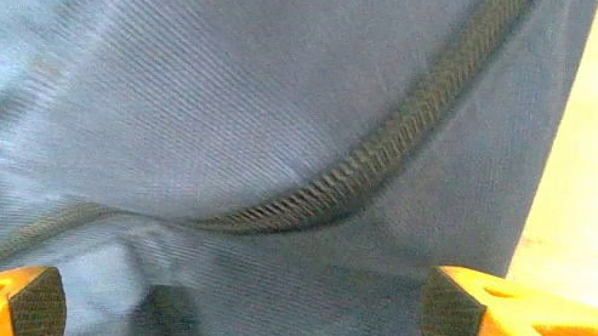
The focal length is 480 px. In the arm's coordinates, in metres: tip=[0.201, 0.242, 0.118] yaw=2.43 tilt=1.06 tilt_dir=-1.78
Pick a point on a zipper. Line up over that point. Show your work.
Zipper: pixel (436, 102)
Spot straight below the gripper: (340, 296)
Offset right in the picture ≈ 0.033 m
Offset up in the picture ≈ 0.042 m
Picture right, in the arm's axes = (cos(yaw), sin(yaw)) = (cos(2.43), sin(2.43)) = (-0.757, 0.653)
Picture up, in the arm's axes = (-sin(yaw), cos(yaw)) = (-0.653, -0.757)
Move = offset right * picture right + offset up * picture up = 0.033 * (-0.757, 0.653) + 0.042 * (-0.653, -0.757) = (-0.052, -0.010) m
Goal = tip + move = (0.201, 0.242) + (-0.052, -0.010) = (0.149, 0.232) m
Length of the move = sqrt((-0.052)^2 + (-0.010)^2) = 0.053 m
Lined up before the move (within 0.02 m)? 0.053 >= 0.02, so no
